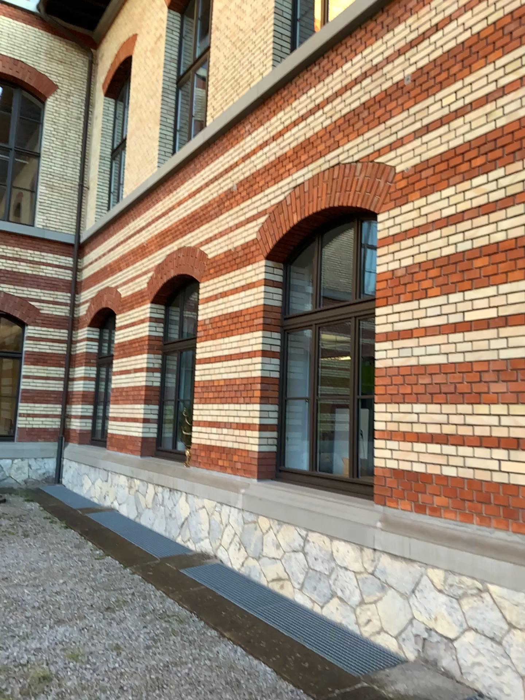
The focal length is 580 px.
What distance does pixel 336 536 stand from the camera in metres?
4.61

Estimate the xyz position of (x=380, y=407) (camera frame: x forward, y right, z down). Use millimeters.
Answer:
(4570, 934, 512)

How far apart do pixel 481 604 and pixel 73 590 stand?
10.9ft

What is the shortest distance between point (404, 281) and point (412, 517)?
1.75m

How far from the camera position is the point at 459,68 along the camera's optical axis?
4.21 metres

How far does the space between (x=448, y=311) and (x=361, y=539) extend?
6.02 ft

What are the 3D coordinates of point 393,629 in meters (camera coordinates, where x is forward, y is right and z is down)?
(4.09, 0.93, 2.02)

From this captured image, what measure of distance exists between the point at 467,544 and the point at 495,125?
2778 mm

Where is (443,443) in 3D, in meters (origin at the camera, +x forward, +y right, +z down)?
(4.02, 1.26, 0.70)

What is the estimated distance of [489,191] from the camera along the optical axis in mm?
3902

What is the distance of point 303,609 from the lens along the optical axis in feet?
15.3

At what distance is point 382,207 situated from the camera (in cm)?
475

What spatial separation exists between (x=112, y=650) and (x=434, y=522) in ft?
7.70

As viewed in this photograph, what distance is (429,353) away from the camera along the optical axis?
4.20 metres

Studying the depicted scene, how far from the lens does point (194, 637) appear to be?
4.18 metres

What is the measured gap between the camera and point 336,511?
4.77m

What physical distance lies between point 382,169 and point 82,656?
13.8 feet

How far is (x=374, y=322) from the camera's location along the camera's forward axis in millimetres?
4703
